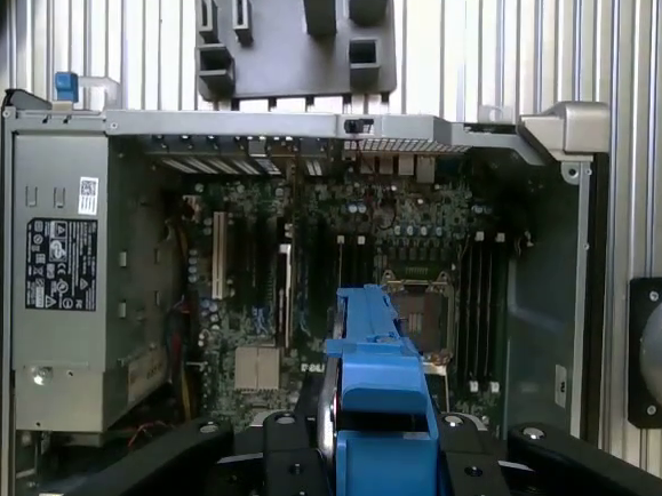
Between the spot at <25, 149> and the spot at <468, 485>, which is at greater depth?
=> spot at <25, 149>
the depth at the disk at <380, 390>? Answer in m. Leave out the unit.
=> 0.10
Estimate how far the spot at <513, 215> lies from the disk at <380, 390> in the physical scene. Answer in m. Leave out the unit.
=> 0.38
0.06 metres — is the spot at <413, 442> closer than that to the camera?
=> no
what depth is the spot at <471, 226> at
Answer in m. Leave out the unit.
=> 0.46
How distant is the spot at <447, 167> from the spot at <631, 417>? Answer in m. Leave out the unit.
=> 0.34
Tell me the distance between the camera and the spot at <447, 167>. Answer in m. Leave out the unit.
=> 0.45
